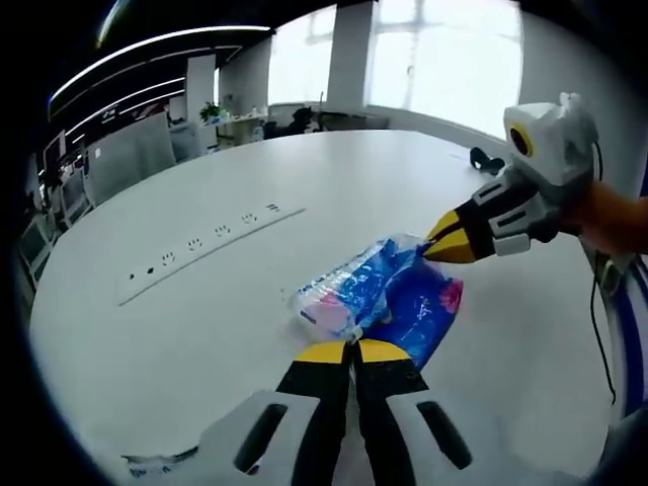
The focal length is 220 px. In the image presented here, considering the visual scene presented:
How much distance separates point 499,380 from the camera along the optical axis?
4.65 inches

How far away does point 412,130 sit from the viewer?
194.1 cm

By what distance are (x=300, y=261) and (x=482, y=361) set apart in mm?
197

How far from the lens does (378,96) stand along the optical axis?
6.684ft

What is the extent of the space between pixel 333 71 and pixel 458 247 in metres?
3.091

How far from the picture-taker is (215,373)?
0.115 m

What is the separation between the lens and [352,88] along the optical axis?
2.101 m

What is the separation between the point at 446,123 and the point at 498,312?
2.161m

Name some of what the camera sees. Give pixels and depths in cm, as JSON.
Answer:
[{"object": "white table", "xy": [203, 334], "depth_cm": 13.7}, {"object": "blue plastic pack", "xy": [395, 294], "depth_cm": 16.3}]

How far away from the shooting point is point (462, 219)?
0.557 ft

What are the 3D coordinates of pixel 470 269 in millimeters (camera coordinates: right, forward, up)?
(150, 226, -24)

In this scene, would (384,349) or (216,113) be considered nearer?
(384,349)

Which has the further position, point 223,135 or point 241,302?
point 223,135

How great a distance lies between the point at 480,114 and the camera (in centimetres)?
142.6

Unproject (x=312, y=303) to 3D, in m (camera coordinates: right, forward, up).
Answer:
(-0.023, 0.144, -0.037)

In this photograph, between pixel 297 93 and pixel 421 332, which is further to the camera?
pixel 297 93

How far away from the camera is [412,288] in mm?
175

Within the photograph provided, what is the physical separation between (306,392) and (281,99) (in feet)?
13.614
